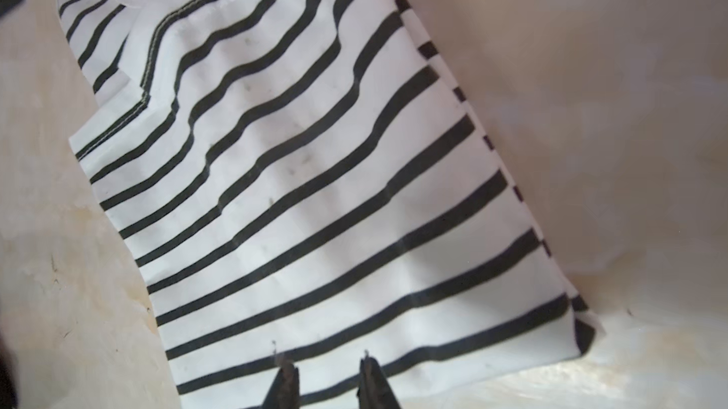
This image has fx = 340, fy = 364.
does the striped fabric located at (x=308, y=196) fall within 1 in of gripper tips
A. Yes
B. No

B

